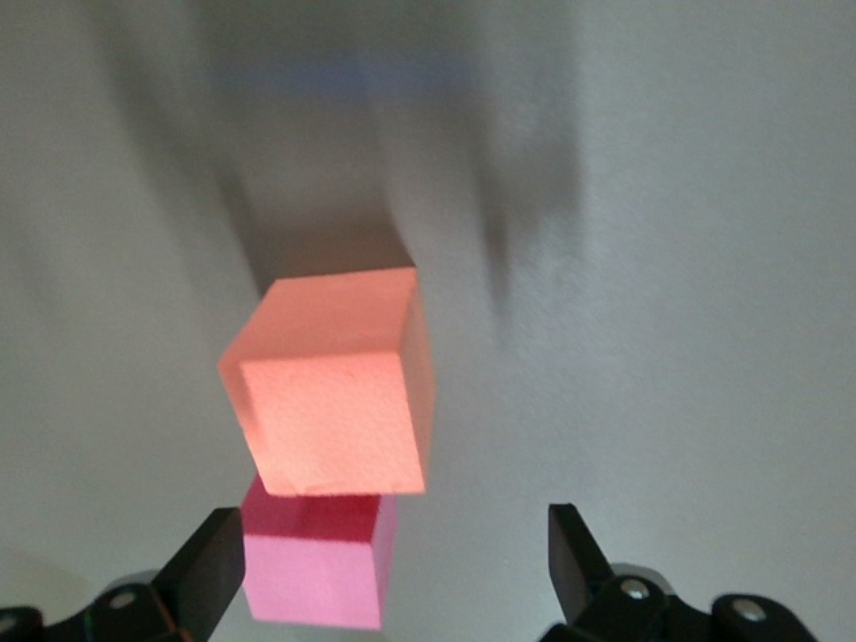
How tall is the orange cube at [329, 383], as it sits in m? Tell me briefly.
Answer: Its top is 0.062 m up.
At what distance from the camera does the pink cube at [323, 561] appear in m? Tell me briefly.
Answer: 0.208 m, roughly.
